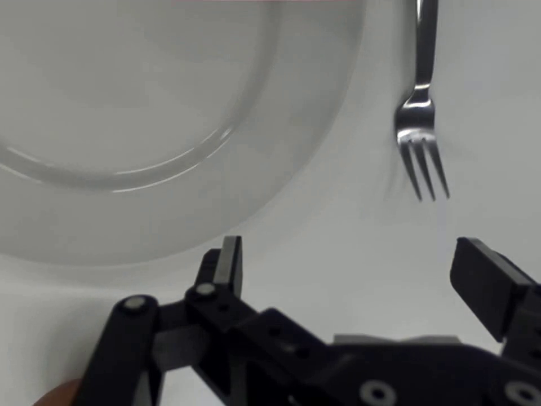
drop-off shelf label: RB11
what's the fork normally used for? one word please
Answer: eating
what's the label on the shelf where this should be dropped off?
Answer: shelf label RB11
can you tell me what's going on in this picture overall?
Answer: it's a view looking down at a pale surface with a big light-coloured plate at the upper left and a metal fork at the upper right. the dark fingers of a gripper stick in along the bottom, and a bit of something rounded and orange-brown peeks in at the bottom left corner.
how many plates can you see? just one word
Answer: one
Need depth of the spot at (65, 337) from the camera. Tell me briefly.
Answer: It's about 23.3 centimeters away.
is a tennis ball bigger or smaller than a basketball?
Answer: a tennis ball is much smaller than a basketball.
